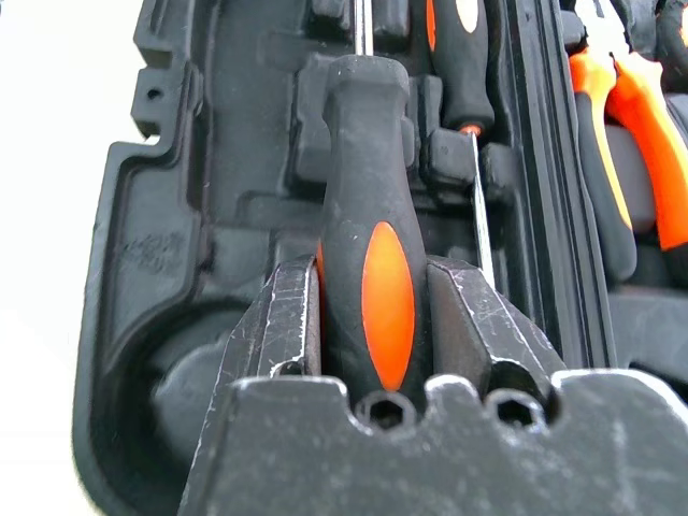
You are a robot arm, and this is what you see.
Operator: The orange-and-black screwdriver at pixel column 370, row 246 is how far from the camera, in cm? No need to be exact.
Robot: 8 centimeters
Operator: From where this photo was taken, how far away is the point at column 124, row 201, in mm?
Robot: 120 millimeters
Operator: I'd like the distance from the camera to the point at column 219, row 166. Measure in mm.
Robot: 146 millimeters
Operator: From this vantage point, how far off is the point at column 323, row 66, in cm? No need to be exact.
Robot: 15 centimeters
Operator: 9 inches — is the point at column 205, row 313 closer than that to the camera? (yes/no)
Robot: yes
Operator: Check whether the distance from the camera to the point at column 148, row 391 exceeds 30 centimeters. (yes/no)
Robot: no
